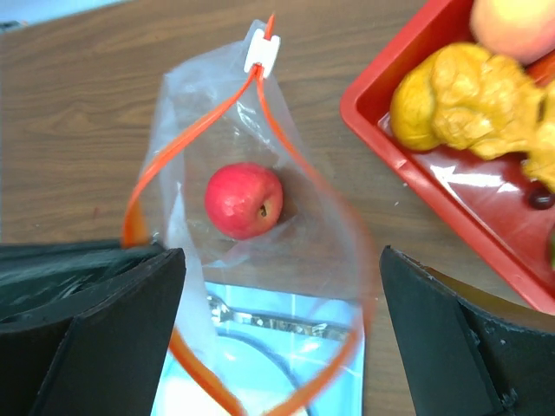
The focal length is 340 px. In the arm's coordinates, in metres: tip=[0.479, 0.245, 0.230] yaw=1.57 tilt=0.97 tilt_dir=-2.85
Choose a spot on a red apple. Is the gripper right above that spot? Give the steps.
Red apple: at (244, 197)
Spot straight below the gripper: (366, 236)
Offset right in the picture ≈ -0.098 m
Offset up in the picture ≈ 0.039 m
Picture right, in the arm's axes = (cos(yaw), sin(yaw)) = (cos(1.57), sin(1.57)) = (0.001, 1.000)
Picture up, in the arm's axes = (-sin(yaw), cos(yaw)) = (-1.000, 0.001)
Move = offset right × picture right + offset up × picture up = -0.098 × (0.001, 1.000) + 0.039 × (-1.000, 0.001) = (-0.039, -0.098) m
New position = tip + move = (0.479, 0.245) + (-0.039, -0.098) = (0.440, 0.147) m
Length of the move = √((-0.039)² + (-0.098)²) = 0.105 m
Lined up (within 0.02 m)? 0.105 ≥ 0.02, so no
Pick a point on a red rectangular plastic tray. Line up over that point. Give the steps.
Red rectangular plastic tray: at (477, 195)
Spot straight below the gripper: (366, 236)
Offset right in the picture ≈ 0.100 m
Offset up in the picture ≈ 0.039 m
Picture right, in the arm's axes = (cos(yaw), sin(yaw)) = (cos(1.57), sin(1.57)) = (0.001, 1.000)
Picture up, in the arm's axes = (-sin(yaw), cos(yaw)) = (-1.000, 0.001)
Move = offset right × picture right + offset up × picture up = 0.100 × (0.001, 1.000) + 0.039 × (-1.000, 0.001) = (-0.039, 0.100) m
New position = tip + move = (0.479, 0.245) + (-0.039, 0.100) = (0.440, 0.345) m
Length of the move = √((-0.039)² + 0.100²) = 0.107 m
Lined up already (within 0.02 m)? 0.107 ≥ 0.02, so no
